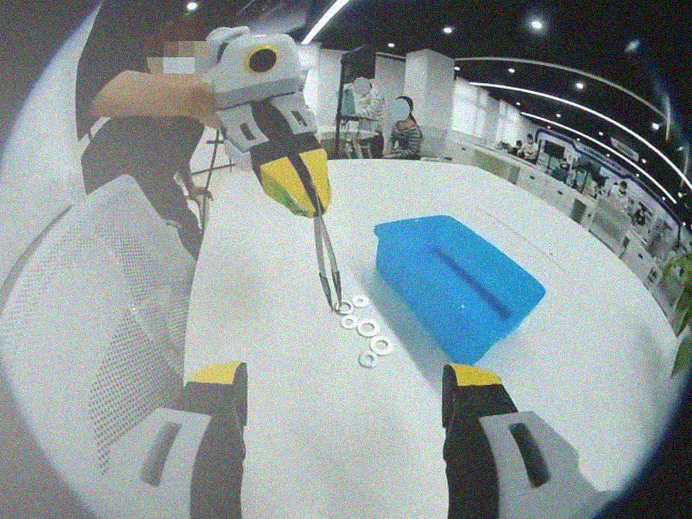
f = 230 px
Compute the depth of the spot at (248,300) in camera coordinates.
approx. 21.2 cm
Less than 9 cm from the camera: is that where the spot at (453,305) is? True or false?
false
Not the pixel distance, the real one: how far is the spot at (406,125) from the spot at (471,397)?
approx. 236.8 cm
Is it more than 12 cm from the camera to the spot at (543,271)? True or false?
true
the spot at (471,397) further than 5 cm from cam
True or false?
true
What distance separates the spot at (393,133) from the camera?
approx. 203.9 cm
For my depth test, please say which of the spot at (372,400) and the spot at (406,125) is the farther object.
the spot at (406,125)
